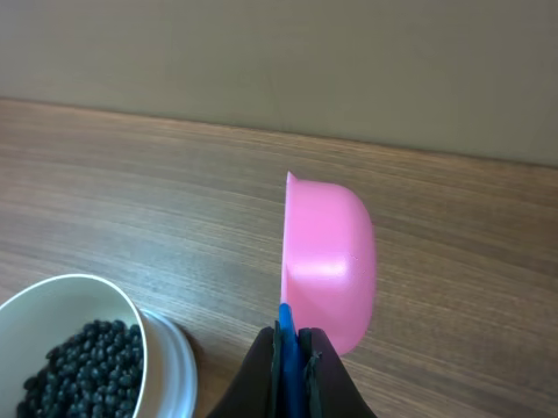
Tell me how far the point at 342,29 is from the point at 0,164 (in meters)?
0.541

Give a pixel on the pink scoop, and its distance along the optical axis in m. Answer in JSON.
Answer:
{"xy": [326, 261], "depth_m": 0.123}

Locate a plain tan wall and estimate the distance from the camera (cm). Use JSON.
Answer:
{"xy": [392, 58], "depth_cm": 32.7}

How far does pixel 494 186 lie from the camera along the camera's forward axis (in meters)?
0.364

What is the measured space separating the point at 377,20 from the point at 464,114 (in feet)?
0.411

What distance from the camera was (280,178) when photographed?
434mm

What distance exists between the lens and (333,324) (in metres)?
0.123

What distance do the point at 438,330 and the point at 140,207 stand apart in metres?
0.355

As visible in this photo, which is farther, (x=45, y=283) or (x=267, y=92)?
(x=267, y=92)

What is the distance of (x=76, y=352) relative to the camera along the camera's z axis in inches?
12.77

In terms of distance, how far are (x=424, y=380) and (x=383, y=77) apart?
26.7 cm

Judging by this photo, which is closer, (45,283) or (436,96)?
(45,283)

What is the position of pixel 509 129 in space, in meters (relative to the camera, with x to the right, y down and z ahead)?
(0.218, -0.075, 0.345)

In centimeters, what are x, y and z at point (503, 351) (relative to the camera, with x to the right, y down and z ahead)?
(18.1, 11.4, 29.3)

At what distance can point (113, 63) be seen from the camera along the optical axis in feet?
1.571

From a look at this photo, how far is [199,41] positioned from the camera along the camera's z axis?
15.55 inches

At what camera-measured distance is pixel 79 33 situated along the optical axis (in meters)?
0.452

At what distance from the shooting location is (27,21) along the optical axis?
46.7 cm
